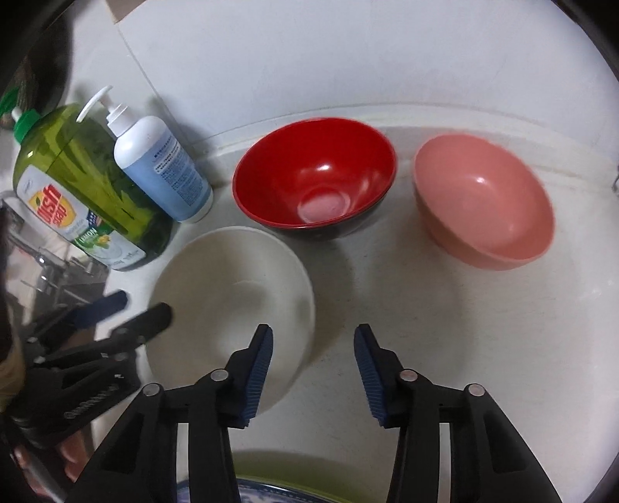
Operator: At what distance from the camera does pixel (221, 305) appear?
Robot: Around 18.0cm.
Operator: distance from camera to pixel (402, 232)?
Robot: Around 18.4cm.
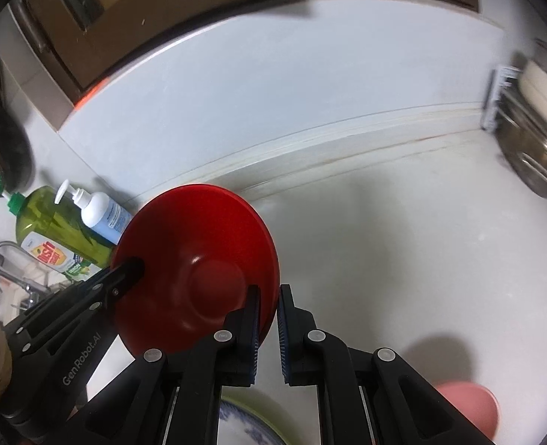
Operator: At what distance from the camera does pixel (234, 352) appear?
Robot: Around 7.4cm.
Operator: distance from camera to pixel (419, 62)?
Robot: Around 21.8cm.
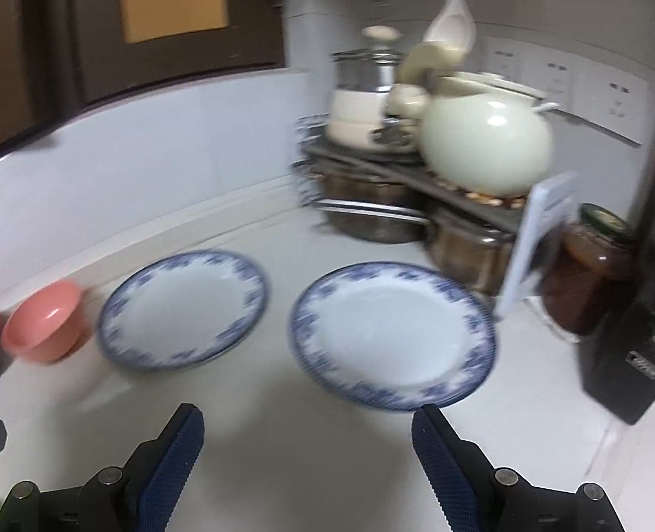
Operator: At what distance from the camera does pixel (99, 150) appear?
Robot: Around 35.3cm.
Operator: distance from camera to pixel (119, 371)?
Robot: Around 28.9cm.
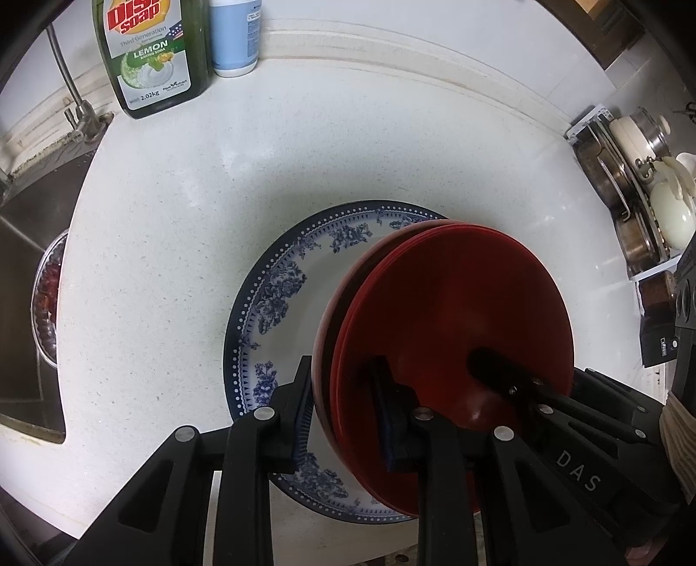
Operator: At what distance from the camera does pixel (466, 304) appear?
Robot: Around 13.9cm.
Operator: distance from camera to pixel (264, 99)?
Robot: Around 21.9cm.
